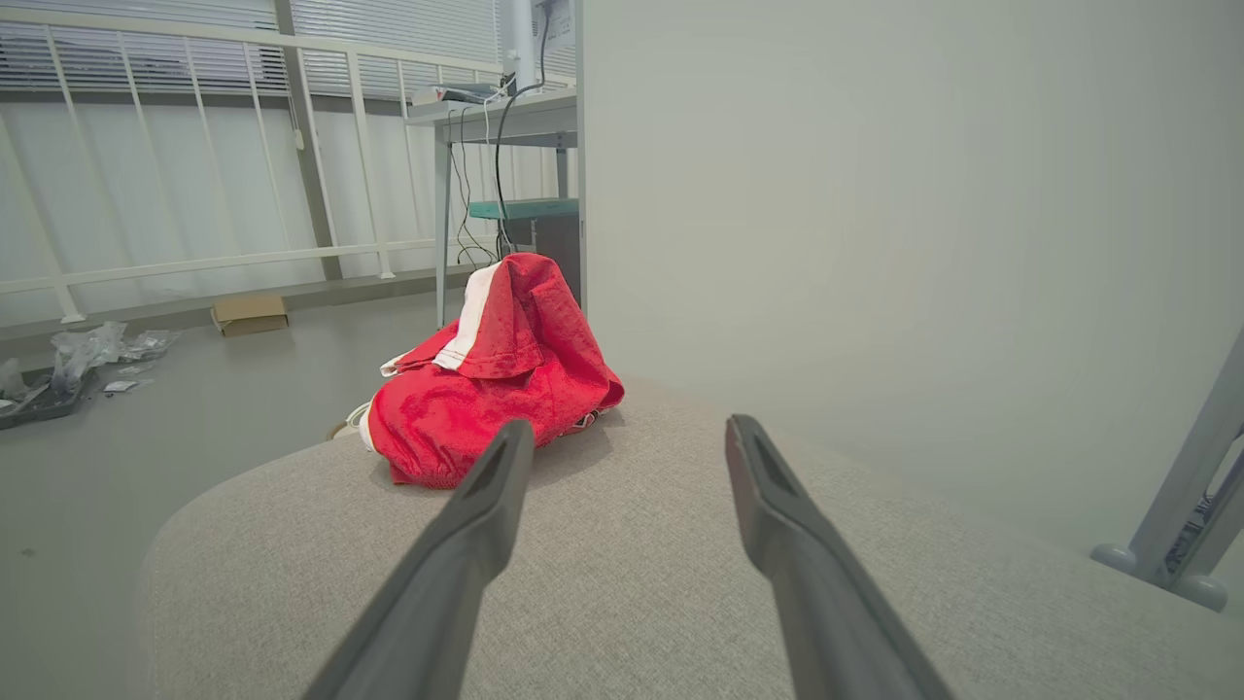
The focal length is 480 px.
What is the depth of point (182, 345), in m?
1.578
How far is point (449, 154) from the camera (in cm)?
142.1
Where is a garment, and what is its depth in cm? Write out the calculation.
Pixel: (487, 400)
Edges: (363, 440), (586, 319)
Size in pixels = sqrt((586 - 363)^2 + (440 - 319)^2) = 254 px
True size: about 19.1 cm
Distance from the camera = focal length * true size / size in pixels = 480 * 19.1 / 254 = 36.1 cm
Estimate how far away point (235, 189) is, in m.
1.690
